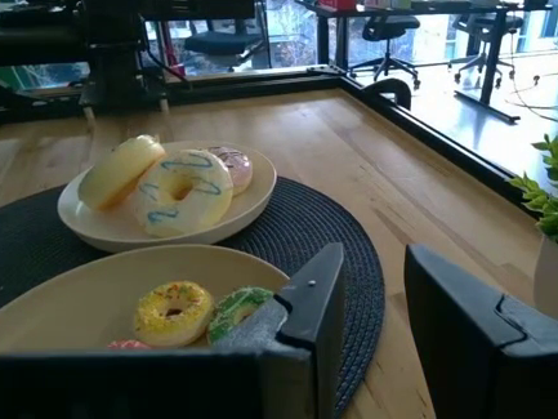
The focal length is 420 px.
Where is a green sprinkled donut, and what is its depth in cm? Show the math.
Position in the image: (244, 302)
Edge pixels: (207, 330), (260, 288)
Size in the image = √((260 − 207)² + (330 − 288)²) = 68 px
Actual size ≈ 3.9 cm
Depth = focal length × actual size ÷ size in the image = 420 × 3.9 ÷ 68 = 24.1 cm
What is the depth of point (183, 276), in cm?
30.6
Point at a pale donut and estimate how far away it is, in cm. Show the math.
Position in the image: (111, 178)
Edge pixels: (86, 204), (153, 138)
Size in the image = √((153 − 86)² + (204 − 138)²) = 94 px
Actual size ≈ 8.0 cm
Depth = focal length × actual size ÷ size in the image = 420 × 8.0 ÷ 94 = 35.7 cm
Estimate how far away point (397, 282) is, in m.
0.323
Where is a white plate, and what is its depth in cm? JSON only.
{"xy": [97, 232], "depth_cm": 35.0}
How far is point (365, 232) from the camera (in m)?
0.379
